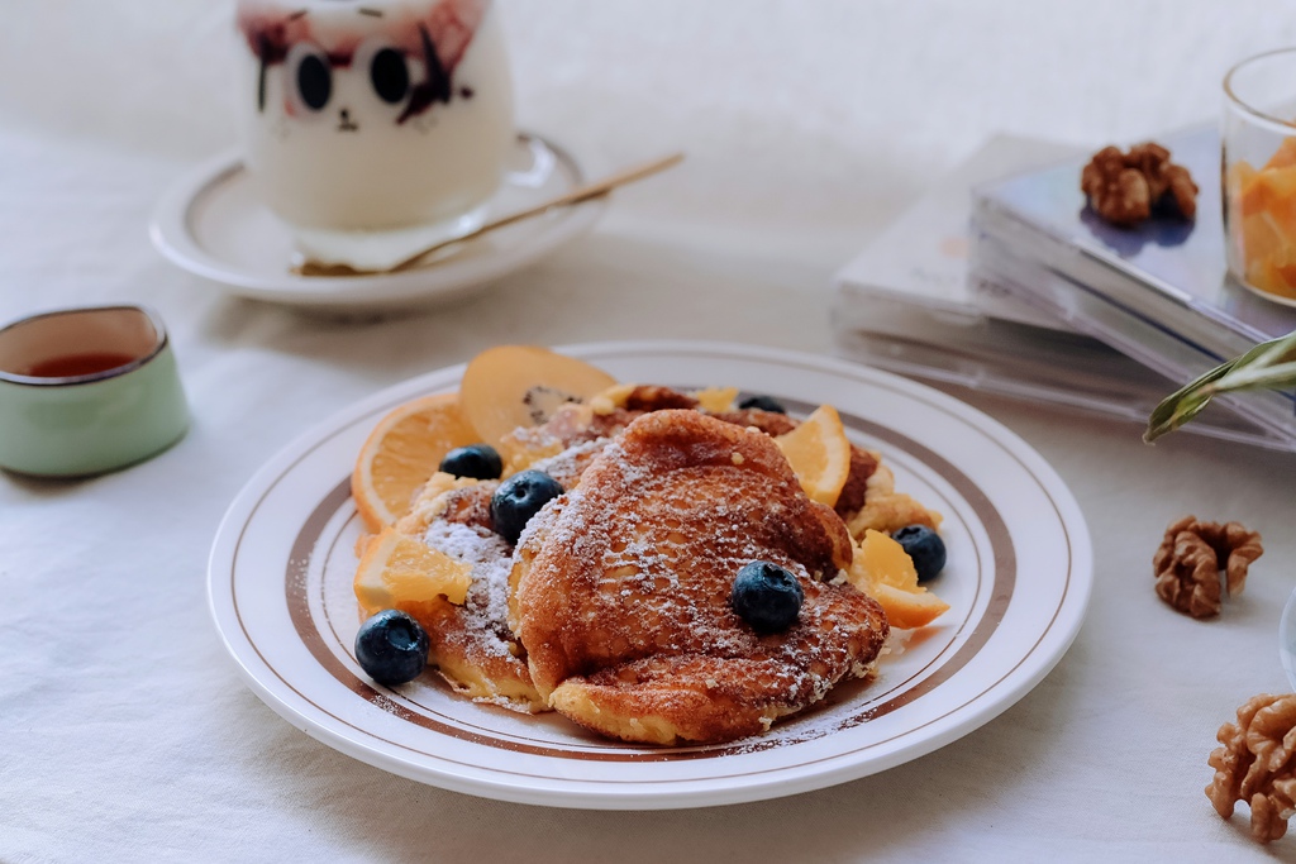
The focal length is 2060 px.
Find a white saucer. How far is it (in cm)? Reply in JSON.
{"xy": [266, 247], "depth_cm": 70.2}
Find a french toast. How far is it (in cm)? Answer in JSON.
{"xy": [677, 583], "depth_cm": 47.4}
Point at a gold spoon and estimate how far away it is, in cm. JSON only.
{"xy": [498, 223], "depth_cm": 66.4}
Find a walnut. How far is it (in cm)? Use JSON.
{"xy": [1137, 184], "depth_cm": 58.7}
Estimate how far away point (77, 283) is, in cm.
70.3
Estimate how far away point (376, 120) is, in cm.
63.7
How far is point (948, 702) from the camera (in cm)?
45.5
